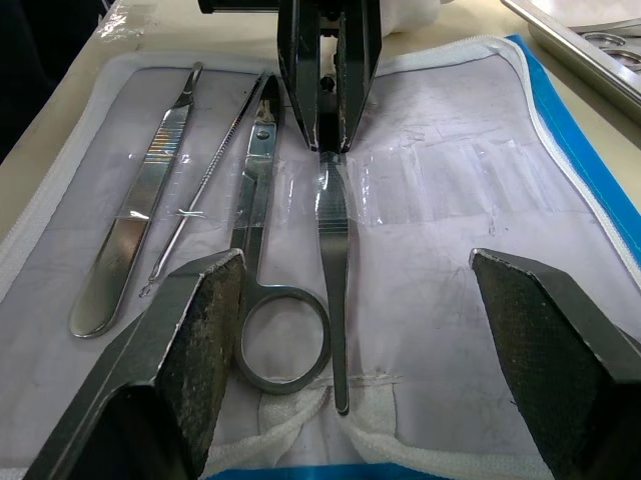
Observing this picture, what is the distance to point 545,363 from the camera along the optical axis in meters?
0.070

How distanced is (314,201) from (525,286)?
2.44 inches

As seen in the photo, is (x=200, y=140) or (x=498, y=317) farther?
(x=200, y=140)

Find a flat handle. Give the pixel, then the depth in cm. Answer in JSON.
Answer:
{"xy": [141, 210], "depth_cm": 11.1}

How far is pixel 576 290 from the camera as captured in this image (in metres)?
0.069

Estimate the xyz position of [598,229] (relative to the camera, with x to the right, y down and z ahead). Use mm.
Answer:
(77, -2, 106)

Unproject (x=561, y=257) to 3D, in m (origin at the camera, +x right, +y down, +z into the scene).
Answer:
(0.064, 0.006, 0.102)

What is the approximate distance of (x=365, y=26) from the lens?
0.473ft

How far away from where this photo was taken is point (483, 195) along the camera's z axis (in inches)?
4.68

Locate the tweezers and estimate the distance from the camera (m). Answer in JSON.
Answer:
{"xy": [333, 241], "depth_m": 0.106}

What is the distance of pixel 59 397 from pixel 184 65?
135mm

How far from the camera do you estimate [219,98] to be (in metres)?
0.148

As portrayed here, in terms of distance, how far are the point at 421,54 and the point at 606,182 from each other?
88 mm

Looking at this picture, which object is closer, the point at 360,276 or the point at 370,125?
the point at 360,276

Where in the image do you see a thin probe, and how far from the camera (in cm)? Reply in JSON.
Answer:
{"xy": [209, 172], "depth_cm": 12.3}

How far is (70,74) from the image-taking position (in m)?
0.175

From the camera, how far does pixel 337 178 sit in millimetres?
120

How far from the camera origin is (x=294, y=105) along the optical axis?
13.2 cm

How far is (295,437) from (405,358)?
30mm

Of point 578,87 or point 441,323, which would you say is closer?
point 441,323
